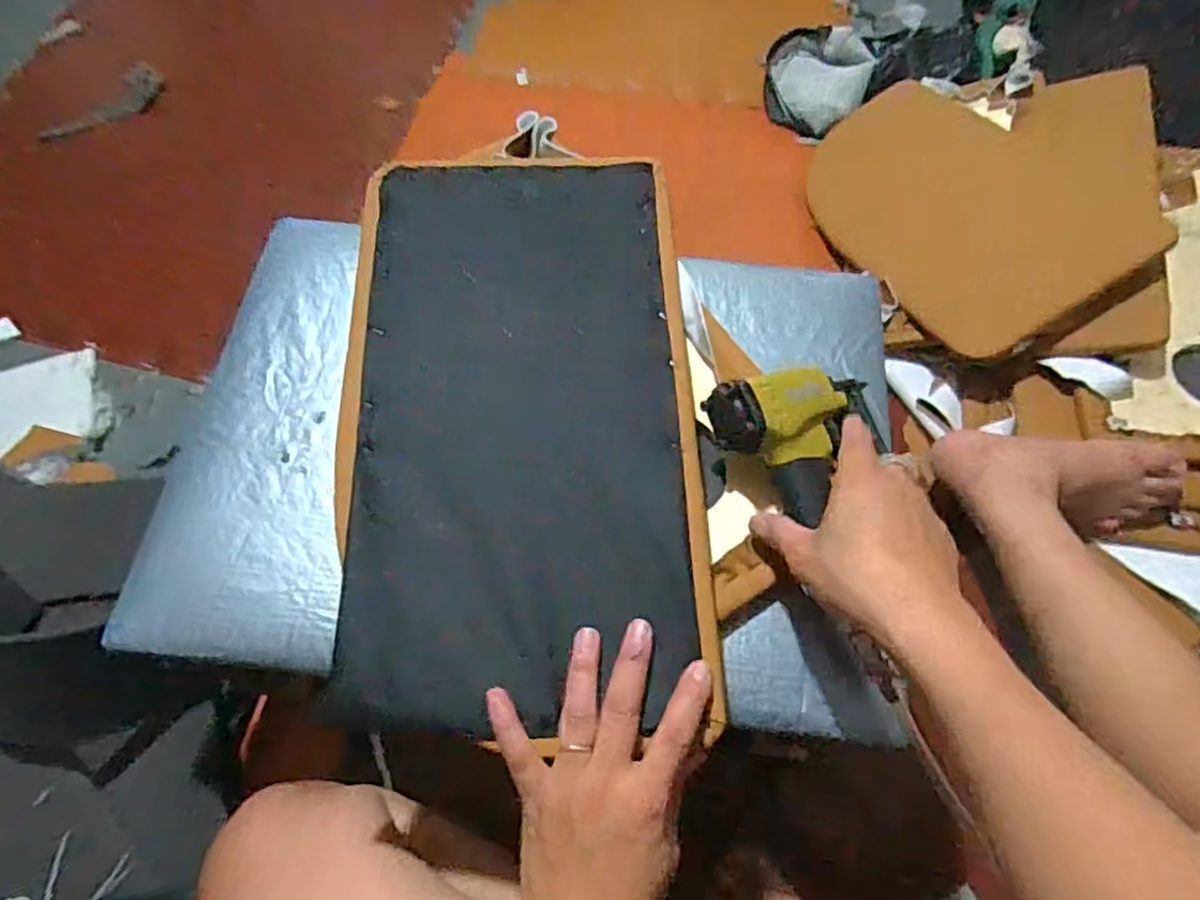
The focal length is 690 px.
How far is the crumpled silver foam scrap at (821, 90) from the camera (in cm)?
108.2
